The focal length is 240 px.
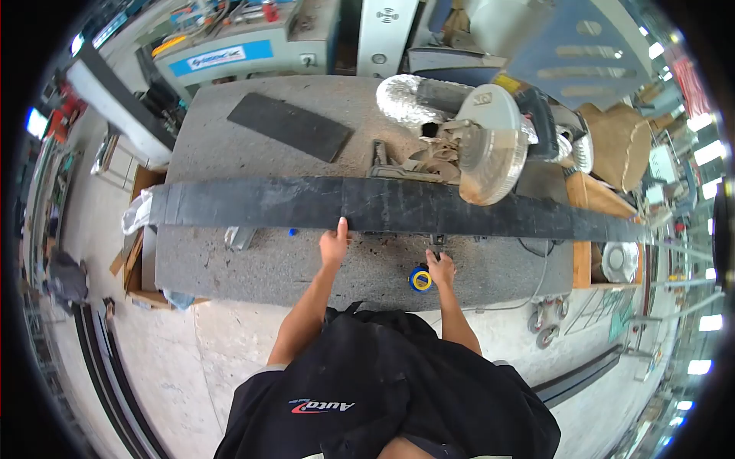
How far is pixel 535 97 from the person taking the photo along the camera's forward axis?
1.056ft

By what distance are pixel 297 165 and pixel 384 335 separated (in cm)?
60.8

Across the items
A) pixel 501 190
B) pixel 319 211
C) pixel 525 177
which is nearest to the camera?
pixel 501 190

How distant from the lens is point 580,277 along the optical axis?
0.820 meters

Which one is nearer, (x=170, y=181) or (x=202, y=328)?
(x=170, y=181)

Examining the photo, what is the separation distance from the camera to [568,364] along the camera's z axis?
154.2 centimetres

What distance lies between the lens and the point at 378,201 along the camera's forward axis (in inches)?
25.12

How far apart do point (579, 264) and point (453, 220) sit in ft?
2.701

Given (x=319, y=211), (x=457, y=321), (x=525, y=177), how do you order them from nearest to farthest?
1. (x=457, y=321)
2. (x=319, y=211)
3. (x=525, y=177)

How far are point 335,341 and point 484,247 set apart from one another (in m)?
0.642

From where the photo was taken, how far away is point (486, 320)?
5.043ft

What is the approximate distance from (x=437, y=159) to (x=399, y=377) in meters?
0.632

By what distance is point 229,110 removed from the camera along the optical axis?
2.363ft

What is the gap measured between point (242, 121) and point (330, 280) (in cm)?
69.5

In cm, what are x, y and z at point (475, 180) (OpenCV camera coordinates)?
(21.8, -11.3, 45.4)

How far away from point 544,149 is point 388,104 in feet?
1.751

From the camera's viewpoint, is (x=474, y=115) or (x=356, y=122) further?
(x=356, y=122)

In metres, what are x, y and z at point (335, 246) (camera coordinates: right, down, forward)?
(-0.090, 0.032, 0.575)

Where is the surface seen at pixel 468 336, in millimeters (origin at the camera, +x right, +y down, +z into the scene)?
(229, 244, 488)

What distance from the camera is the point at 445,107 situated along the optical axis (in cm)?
54.3

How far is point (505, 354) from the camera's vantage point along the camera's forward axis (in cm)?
152.1

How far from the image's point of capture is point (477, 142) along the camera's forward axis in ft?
1.383

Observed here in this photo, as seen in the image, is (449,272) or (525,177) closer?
(449,272)
